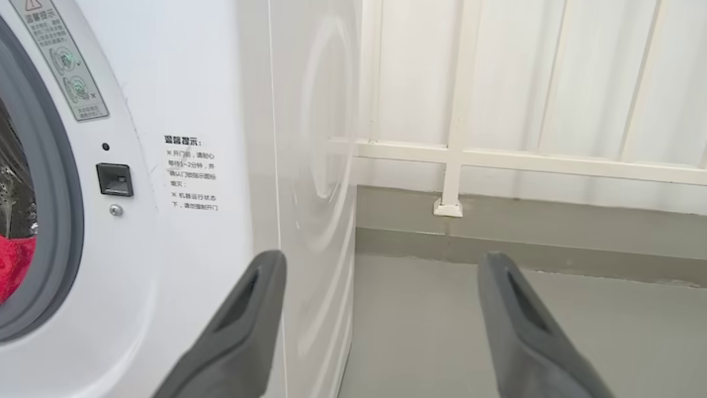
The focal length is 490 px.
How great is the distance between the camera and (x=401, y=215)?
1.27 meters

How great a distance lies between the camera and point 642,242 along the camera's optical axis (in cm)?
117.6

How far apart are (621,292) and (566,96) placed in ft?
1.65

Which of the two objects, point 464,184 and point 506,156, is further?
point 464,184

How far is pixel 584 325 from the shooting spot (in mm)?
974

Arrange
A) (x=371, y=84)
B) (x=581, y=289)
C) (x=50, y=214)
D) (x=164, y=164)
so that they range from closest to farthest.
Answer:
(x=164, y=164)
(x=50, y=214)
(x=581, y=289)
(x=371, y=84)

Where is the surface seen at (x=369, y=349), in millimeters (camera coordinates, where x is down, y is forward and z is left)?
(280, 884, -27)

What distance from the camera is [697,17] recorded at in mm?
1119

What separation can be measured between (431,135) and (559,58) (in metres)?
0.35

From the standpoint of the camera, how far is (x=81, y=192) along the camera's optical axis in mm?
342

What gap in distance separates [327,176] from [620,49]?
99.2 cm

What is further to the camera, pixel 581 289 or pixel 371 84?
pixel 371 84

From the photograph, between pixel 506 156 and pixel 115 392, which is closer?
pixel 115 392

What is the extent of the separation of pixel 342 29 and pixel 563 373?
1.702ft

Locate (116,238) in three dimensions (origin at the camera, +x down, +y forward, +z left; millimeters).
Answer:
(28, 348, 170)

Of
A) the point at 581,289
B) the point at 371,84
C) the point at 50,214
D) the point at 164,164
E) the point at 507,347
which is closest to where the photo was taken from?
the point at 507,347

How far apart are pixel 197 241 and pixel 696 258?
1.20 m

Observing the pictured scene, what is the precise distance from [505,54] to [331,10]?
873mm

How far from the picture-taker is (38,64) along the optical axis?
1.015ft

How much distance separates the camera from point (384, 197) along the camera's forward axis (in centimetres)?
137.6

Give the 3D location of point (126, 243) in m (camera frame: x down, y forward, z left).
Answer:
(0.032, 0.348, 0.162)

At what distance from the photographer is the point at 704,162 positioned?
1.16 meters

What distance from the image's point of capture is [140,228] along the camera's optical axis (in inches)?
13.39
